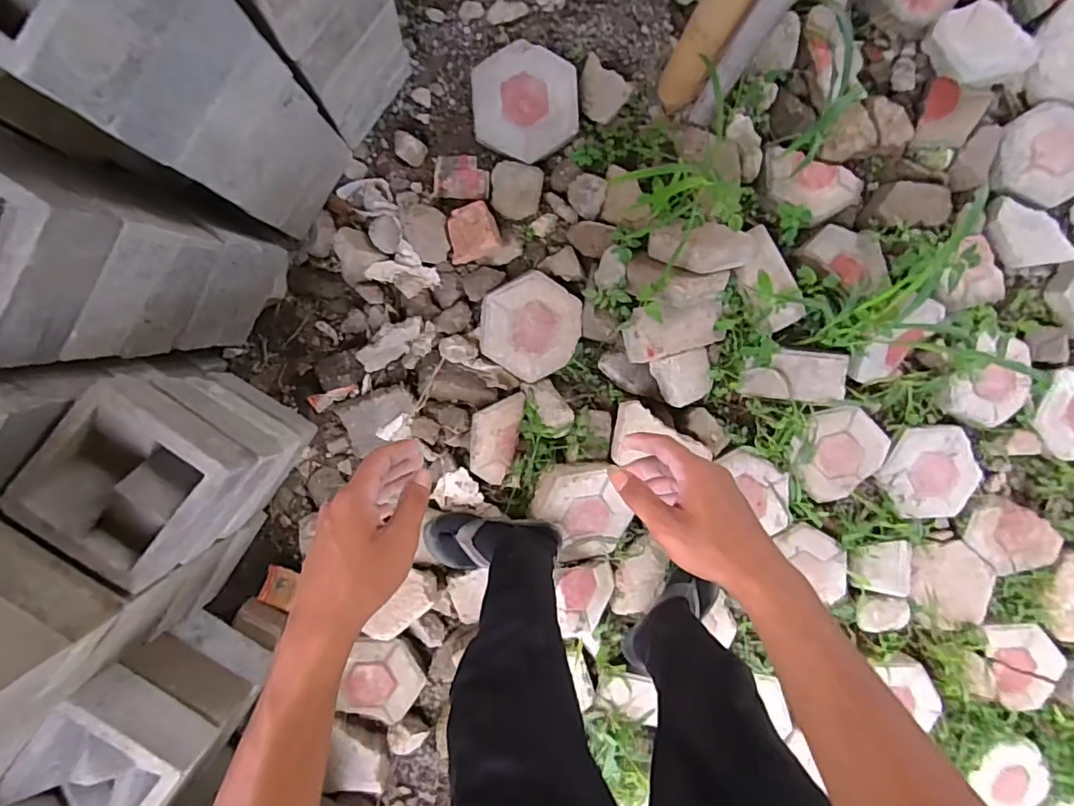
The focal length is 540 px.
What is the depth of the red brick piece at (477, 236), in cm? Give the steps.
Edges: (462, 206), (480, 260)
Physical size ≈ 11.0 cm
Size in pixels = √((480 - 462)² + (260 - 206)²) = 57 px
Depth = focal length × physical size / size in pixels = 540 × 11.0 / 57 = 104.2 cm
